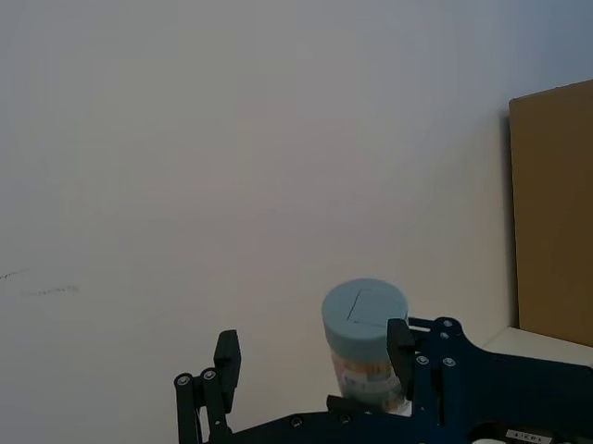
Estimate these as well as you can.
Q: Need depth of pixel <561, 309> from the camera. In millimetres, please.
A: approximately 779 millimetres
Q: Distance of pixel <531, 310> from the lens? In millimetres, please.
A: approximately 831 millimetres
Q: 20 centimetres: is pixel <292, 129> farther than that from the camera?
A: yes
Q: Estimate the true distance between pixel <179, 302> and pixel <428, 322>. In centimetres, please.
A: approximately 26.2 centimetres
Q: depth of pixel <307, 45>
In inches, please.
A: approximately 19.3 inches
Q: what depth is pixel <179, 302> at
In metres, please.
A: approximately 0.398 metres
